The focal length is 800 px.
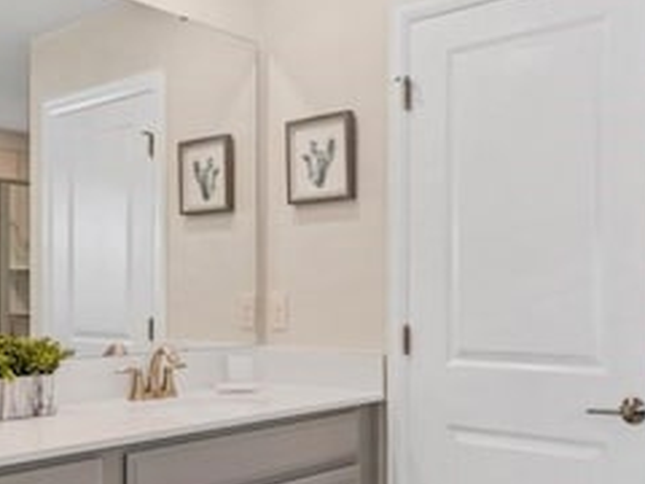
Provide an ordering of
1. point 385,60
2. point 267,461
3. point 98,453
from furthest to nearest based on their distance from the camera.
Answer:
1. point 385,60
2. point 267,461
3. point 98,453

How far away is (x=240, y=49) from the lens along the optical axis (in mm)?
2829

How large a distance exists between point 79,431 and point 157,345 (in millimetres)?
758

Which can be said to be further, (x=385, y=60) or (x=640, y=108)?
(x=385, y=60)

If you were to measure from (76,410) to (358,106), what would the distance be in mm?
1215

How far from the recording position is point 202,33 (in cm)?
273

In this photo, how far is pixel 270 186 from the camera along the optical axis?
2.80 m

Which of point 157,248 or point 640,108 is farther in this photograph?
point 157,248

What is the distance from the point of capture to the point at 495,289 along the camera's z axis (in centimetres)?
216

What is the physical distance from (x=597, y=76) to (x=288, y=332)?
130cm

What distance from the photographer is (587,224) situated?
6.50ft

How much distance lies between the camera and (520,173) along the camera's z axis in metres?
2.12

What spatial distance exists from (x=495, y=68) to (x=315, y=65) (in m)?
0.71

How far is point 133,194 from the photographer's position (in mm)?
2608

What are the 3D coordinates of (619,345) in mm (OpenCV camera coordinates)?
(739, 257, 1904)

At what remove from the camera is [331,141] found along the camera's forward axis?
2591 millimetres

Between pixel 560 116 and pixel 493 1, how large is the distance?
1.31 feet

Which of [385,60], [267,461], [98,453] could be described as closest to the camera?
[98,453]

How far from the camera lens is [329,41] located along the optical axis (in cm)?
267

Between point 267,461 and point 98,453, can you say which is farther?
point 267,461

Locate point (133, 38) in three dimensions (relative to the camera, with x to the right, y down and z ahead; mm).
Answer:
(-552, -601, 2574)

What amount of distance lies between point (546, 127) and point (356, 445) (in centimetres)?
106

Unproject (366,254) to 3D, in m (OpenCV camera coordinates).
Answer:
(0.15, 0.04, 2.51)
